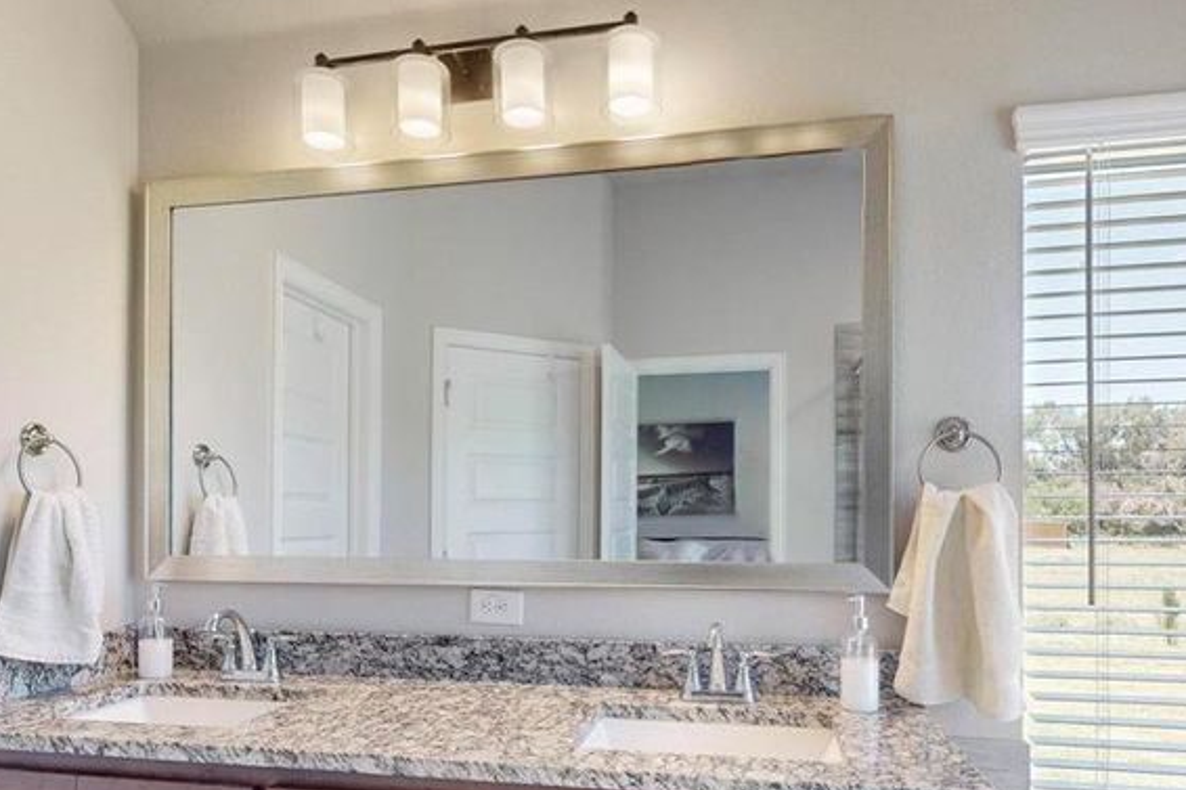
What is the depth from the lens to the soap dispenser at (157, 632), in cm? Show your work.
Edges: (155, 584), (154, 681)
Physical span across the line of sight ≈ 21.0 cm
Apparent span = sqrt((155 - 154)^2 + (681 - 584)^2) = 97 px
Focal length ≈ 880 px
Distance = focal length * physical span / apparent span = 880 * 21.0 / 97 = 190.5 cm
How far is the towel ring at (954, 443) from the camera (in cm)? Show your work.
Edges: (916, 464), (1003, 464)
Physical span across the line of sight ≈ 16.9 cm
Apparent span = 1003 - 916 = 87 px
Distance = focal length * physical span / apparent span = 880 * 16.9 / 87 = 170.9 cm
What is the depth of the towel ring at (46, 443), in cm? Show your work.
Edges: (32, 422), (32, 493)
Physical span across the line of sight ≈ 14.3 cm
Apparent span = 493 - 422 = 71 px
Distance = focal length * physical span / apparent span = 880 * 14.3 / 71 = 177.2 cm
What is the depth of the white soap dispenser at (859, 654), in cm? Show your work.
Edges: (859, 594), (859, 712)
Physical span across the line of sight ≈ 22.0 cm
Apparent span = 712 - 594 = 118 px
Distance = focal length * physical span / apparent span = 880 * 22.0 / 118 = 164.1 cm
